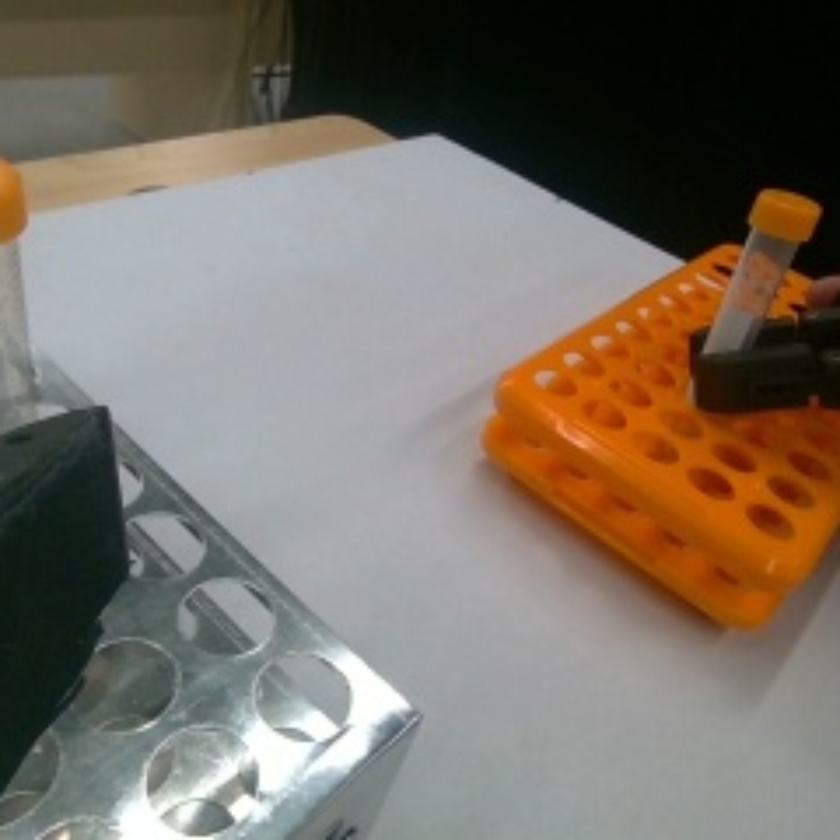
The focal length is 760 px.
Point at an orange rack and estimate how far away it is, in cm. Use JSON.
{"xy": [712, 495], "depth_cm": 27.2}
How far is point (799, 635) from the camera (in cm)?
28.5
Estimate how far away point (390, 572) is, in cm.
26.7
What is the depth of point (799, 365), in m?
0.271
